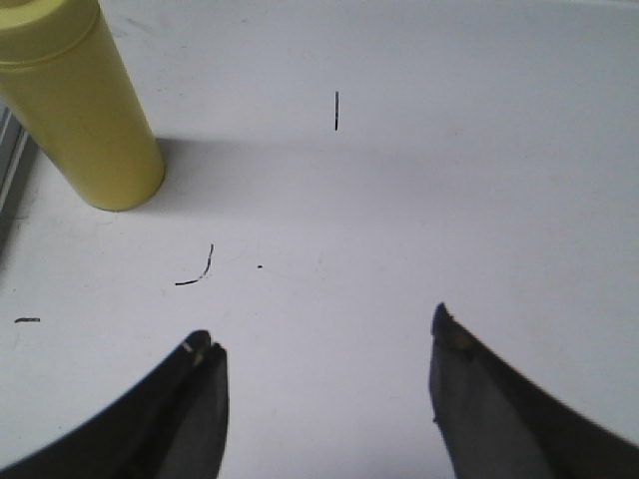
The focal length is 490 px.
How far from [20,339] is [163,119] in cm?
18.4

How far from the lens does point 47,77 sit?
0.23 metres

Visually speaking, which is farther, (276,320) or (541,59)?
(541,59)

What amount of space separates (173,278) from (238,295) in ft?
0.15

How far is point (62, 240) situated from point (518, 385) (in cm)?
32.8

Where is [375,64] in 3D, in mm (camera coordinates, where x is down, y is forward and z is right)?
(-140, 423, 51)

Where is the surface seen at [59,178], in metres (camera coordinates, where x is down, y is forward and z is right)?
(-0.036, 0.357, -0.185)

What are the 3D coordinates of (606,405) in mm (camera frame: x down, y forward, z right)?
(111, 311, 182)

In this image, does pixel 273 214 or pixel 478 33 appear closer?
pixel 273 214

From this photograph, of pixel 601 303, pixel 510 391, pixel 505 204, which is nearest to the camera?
pixel 510 391

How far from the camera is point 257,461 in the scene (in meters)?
0.29

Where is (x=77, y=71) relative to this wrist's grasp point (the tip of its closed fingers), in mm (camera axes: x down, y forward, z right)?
(-105, 116, -115)

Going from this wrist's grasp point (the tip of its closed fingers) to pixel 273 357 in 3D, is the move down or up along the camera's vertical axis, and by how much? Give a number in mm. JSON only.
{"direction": "down", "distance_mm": 50}

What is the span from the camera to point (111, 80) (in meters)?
0.26

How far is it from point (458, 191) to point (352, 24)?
7.26 inches

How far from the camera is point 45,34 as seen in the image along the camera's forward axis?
0.21 meters

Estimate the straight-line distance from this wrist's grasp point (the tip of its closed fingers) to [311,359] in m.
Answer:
0.20

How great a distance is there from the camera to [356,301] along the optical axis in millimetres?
331

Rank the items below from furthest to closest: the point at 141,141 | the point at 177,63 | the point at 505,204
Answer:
the point at 177,63
the point at 505,204
the point at 141,141

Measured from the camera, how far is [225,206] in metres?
0.36

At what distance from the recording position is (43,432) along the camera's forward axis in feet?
0.94

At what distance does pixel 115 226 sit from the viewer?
345 mm

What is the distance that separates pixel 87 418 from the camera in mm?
291

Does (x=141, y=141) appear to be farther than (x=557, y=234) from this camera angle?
No

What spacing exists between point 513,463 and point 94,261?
1.038 ft

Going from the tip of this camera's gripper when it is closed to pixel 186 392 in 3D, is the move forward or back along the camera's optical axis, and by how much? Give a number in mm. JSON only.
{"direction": "back", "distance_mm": 29}

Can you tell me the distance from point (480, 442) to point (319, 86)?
36.0 cm
